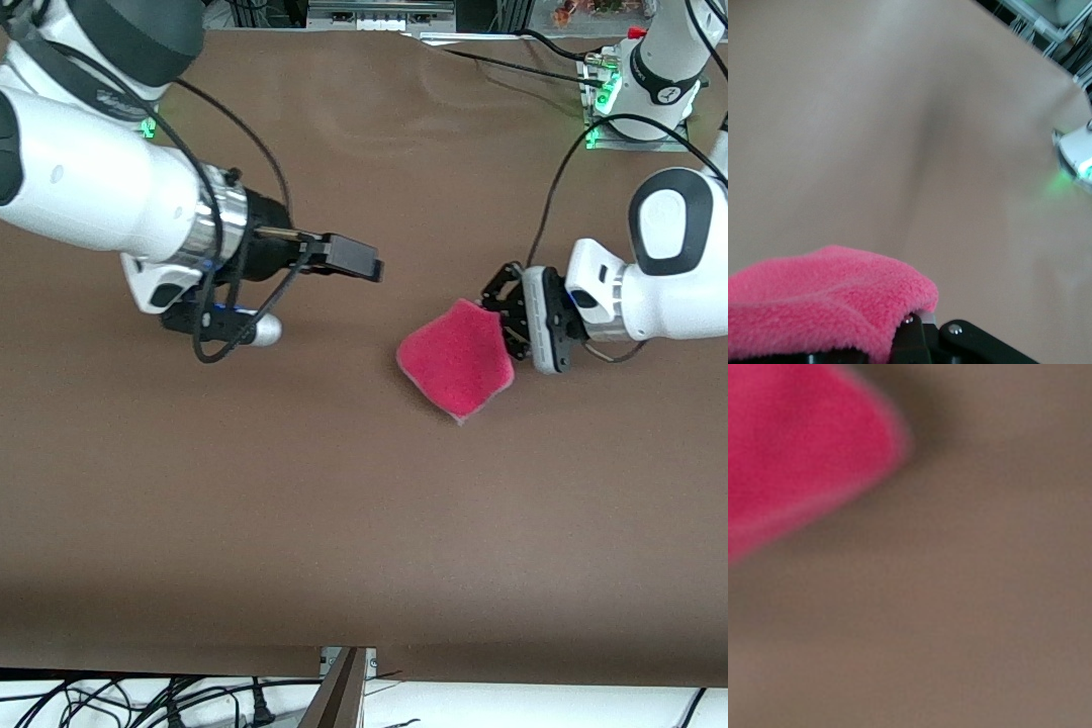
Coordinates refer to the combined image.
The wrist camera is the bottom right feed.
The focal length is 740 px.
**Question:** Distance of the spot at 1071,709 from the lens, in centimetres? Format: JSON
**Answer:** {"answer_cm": 64.4}

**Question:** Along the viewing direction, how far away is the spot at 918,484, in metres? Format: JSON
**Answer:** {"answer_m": 0.595}

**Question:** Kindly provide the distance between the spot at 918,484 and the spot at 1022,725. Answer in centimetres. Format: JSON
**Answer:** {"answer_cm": 23.4}

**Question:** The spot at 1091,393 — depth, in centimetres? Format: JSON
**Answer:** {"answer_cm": 51.6}

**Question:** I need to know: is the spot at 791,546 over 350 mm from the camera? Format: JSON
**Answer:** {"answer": true}

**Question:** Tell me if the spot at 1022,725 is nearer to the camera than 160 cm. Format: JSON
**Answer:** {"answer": true}

